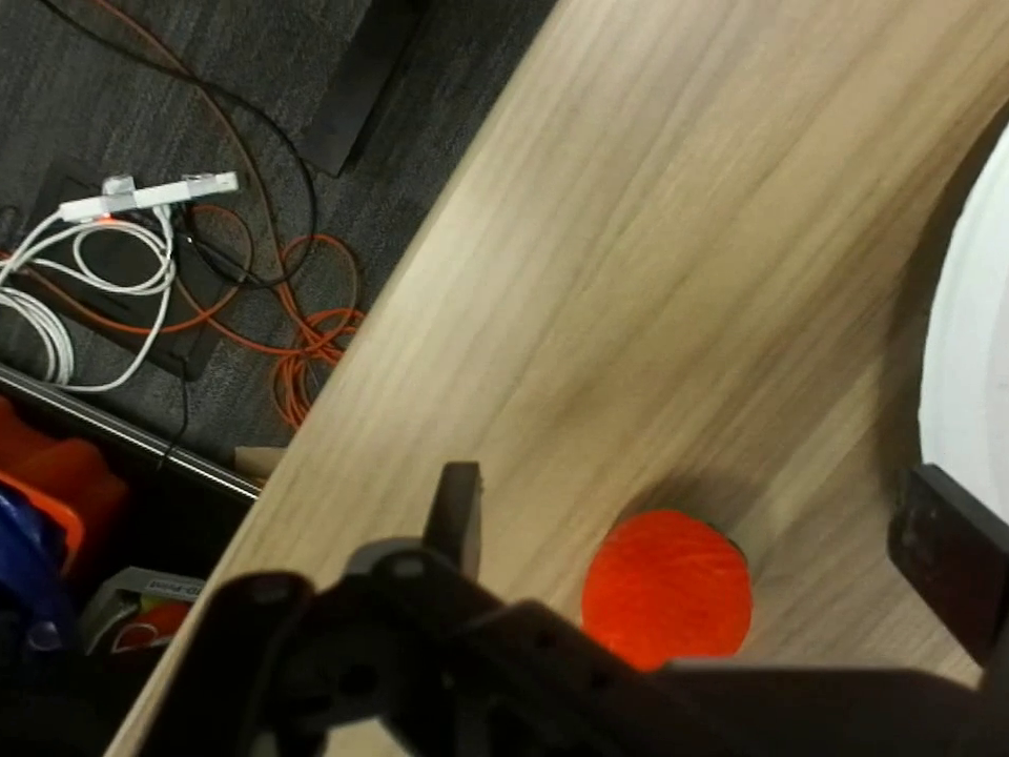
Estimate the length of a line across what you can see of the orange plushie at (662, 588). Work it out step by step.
Physical size ≈ 4.2 cm
Edges: (580, 603), (749, 573)
Size in the image = √((749 - 580)² + (603 - 573)²) = 172 px
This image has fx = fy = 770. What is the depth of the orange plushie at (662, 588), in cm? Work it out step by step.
Depth = focal length × physical size / size in the image = 770 × 4.2 / 172 = 18.8 cm
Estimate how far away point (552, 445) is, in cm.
21.5
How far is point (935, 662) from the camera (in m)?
0.231
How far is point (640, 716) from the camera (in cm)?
7.7
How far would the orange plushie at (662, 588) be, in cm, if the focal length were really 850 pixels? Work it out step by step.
Depth = focal length × physical size / size in the image = 850 × 4.2 / 172 = 20.8 cm
